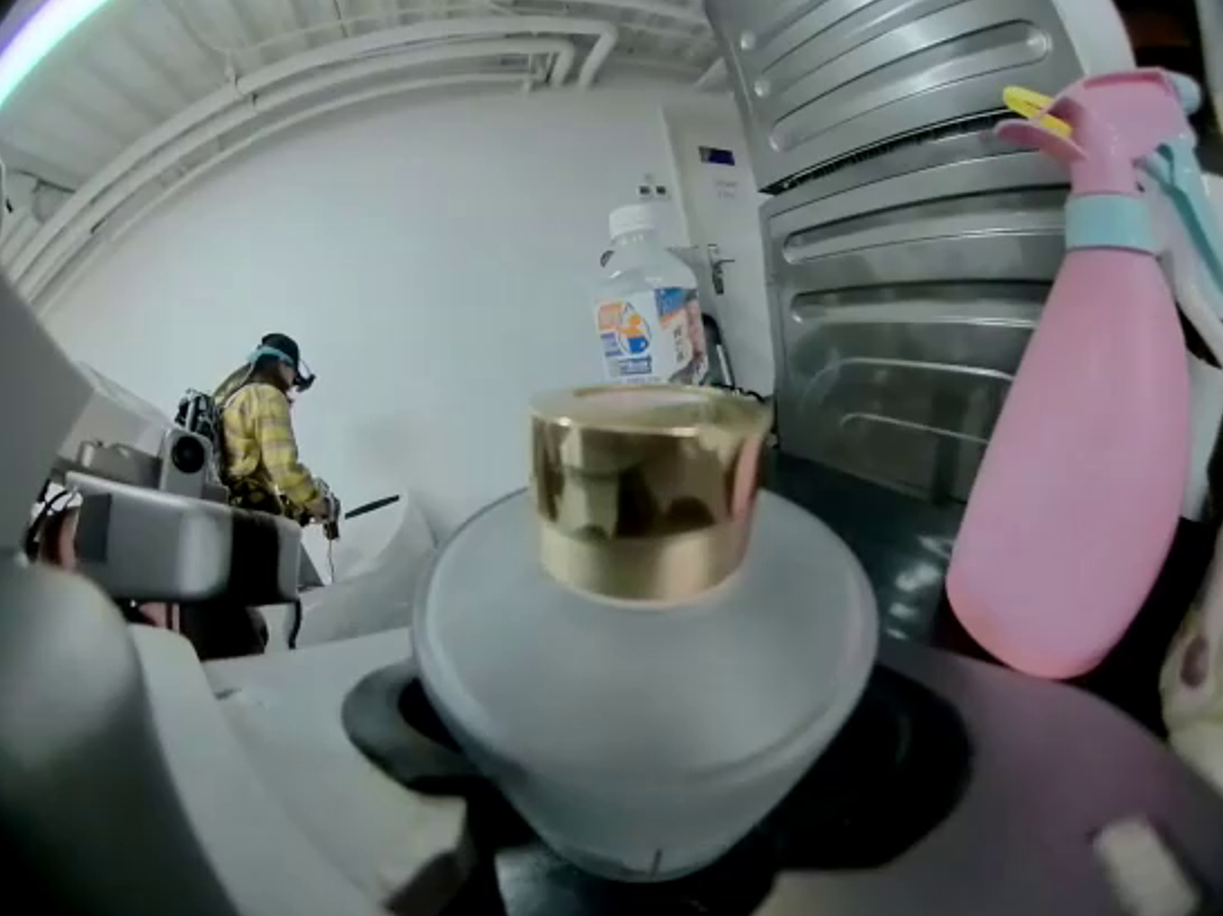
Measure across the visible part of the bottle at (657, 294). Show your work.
Actual size ≈ 6.7 cm
Edge pixels: (596, 294), (697, 294)
Apparent size = 697 − 596 = 101 px
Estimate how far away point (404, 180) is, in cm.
124.0
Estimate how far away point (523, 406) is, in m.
1.798
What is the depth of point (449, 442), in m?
1.670
